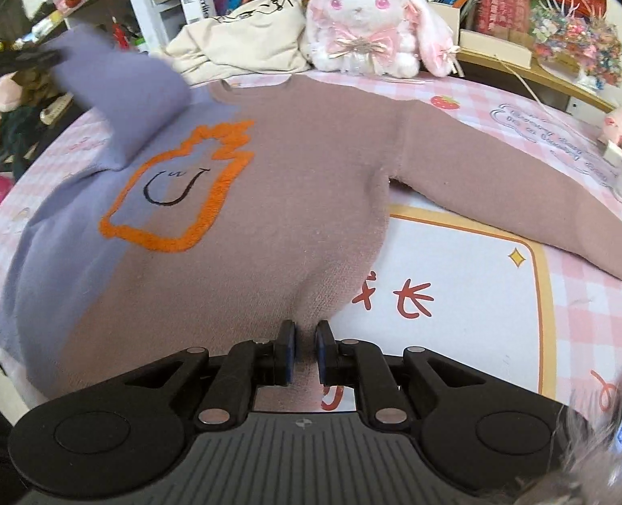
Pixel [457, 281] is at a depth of 18.0cm.
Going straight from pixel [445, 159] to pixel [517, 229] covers 8.7cm.
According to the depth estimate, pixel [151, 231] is 20.9cm from the camera.
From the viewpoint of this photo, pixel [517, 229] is 19.3cm away.
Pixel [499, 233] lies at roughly 19.7cm from the camera.
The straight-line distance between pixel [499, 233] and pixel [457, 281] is 6.2cm.
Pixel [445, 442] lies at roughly 4.5cm from the camera.
